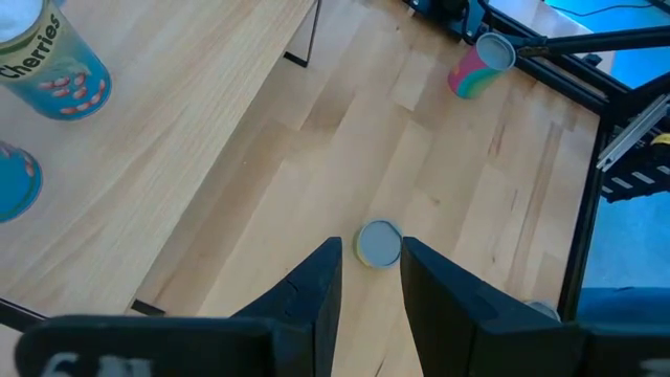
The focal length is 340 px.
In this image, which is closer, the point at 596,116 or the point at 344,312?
the point at 344,312

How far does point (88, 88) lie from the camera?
28.1 centimetres

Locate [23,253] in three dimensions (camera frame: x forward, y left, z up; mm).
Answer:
(265, 248, -49)

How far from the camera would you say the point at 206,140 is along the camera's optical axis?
1.040 feet

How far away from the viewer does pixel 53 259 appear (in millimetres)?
268

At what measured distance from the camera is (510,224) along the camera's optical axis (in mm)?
535

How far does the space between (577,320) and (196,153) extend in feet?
1.934

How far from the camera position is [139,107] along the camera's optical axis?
31.1 centimetres

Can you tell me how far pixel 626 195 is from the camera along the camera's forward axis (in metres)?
0.766

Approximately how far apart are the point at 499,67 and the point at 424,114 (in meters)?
0.126

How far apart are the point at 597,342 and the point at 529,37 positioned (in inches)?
28.52

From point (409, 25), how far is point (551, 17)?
0.314 m

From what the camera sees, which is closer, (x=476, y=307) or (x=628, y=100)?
(x=476, y=307)

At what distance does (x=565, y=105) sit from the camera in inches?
24.48

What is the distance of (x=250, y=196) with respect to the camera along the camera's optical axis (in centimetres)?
46.1

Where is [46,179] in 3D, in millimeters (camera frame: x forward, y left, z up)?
(281, 244, 10)

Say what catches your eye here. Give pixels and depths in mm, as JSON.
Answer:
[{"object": "blue can", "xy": [16, 182], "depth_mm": 253}]

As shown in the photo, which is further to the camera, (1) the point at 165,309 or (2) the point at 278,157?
(2) the point at 278,157
